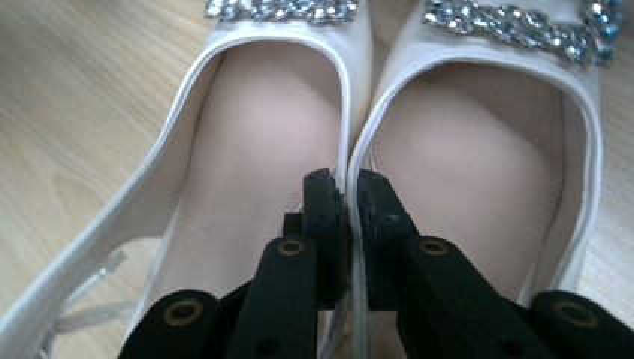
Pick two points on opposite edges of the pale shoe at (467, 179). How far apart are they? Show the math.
Physical span ≈ 7.8 cm
Opposite edges: (349, 179), (598, 179)
Apparent span = 598 - 349 = 249 px
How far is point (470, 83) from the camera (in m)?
0.12
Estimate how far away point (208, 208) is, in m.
0.15
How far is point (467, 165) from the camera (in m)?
0.12
